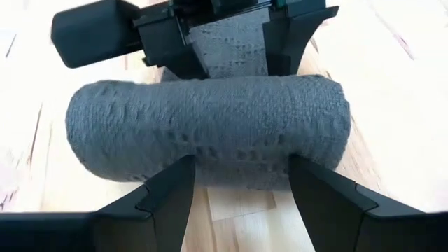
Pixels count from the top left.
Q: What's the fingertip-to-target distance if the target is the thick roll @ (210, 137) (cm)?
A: about 2 centimetres
